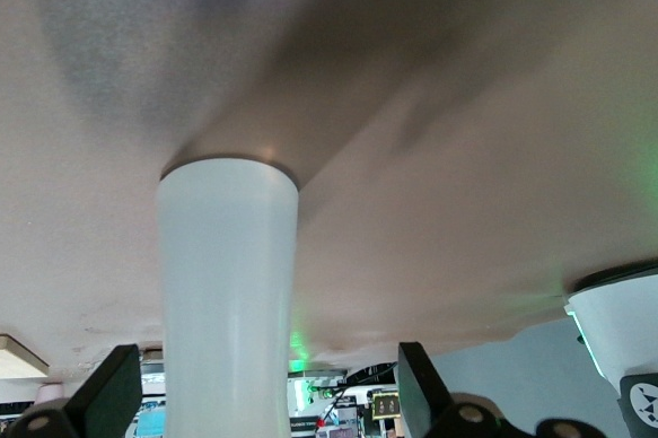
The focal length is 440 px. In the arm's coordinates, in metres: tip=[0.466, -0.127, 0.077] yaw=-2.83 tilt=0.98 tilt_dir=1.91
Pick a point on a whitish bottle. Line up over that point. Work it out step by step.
Whitish bottle: at (230, 324)
Where the gripper would land: (266, 159)
Error right in the image: about -0.018 m
Error up in the image: about -0.015 m
Image right, in the arm's axes = (cos(yaw), sin(yaw)) = (cos(-2.83), sin(-2.83)) = (-0.952, -0.307)
Image up, in the arm's axes = (-sin(yaw), cos(yaw)) = (0.307, -0.952)
Move = error right * image right + error up * image up = -0.018 * (-0.952, -0.307) + (-0.015) * (0.307, -0.952) = (0.013, 0.020) m
New position = tip + move = (0.466, -0.127) + (0.013, 0.020) = (0.479, -0.107) m
Distance to move = sqrt(0.013^2 + 0.020^2) = 0.024 m
Lined up to begin with (within 0.02 m)? 0.024 >= 0.02, so no
